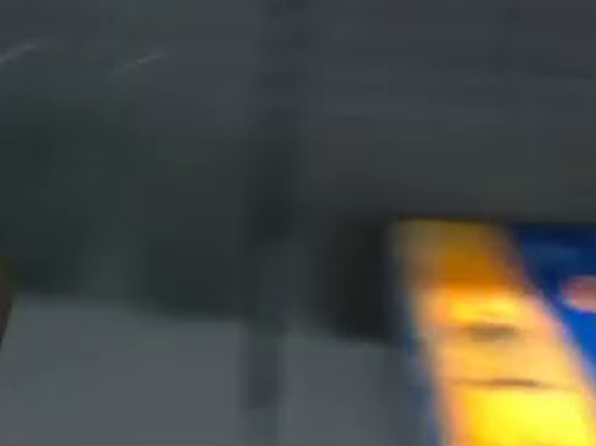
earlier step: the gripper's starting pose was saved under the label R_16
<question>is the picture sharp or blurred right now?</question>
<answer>it's blurred, like the camera was moving.</answer>
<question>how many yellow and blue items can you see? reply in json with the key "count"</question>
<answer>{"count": 1}</answer>
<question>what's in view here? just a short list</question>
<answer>a blurry yellow-orange and blue package, a dark grey backdrop, a lighter grey surface</answer>
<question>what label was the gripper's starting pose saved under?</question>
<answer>it was saved under R_16.</answer>
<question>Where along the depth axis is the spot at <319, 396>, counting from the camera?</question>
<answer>349 mm, roughly.</answer>
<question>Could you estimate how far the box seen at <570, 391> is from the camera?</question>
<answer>I'd say 295 mm.</answer>
